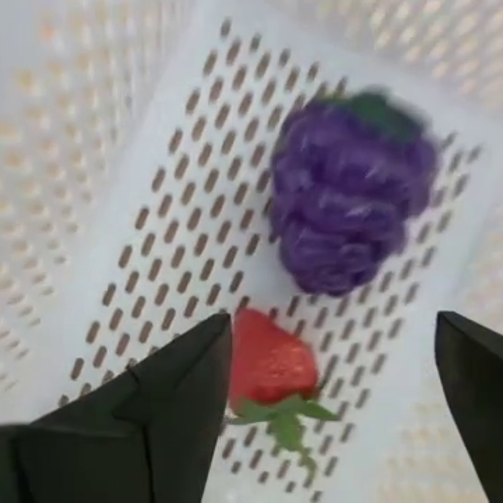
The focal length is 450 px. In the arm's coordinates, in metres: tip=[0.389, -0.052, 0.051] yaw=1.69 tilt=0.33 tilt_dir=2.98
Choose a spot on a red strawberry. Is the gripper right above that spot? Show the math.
Red strawberry: pixel (275, 375)
Going straight down, the gripper lands at: (303, 298)
Gap right in the image ≈ -0.012 m
Gap up in the image ≈ -0.022 m
Image right, in the arm's axes = (cos(yaw), sin(yaw)) = (cos(1.69), sin(1.69)) = (-0.119, 0.993)
Image up, in the arm's axes = (-sin(yaw), cos(yaw)) = (-0.993, -0.119)
Move = gap right × image right + gap up × image up = -0.012 × (-0.119, 0.993) + (-0.022) × (-0.993, -0.119) = (0.023, -0.009) m
New position = tip + move = (0.389, -0.052) + (0.023, -0.009) = (0.412, -0.061) m
Length of the move = √(0.023² + (-0.009)²) = 0.025 m
Lined up (within 0.02 m)? 0.025 ≥ 0.02, so no
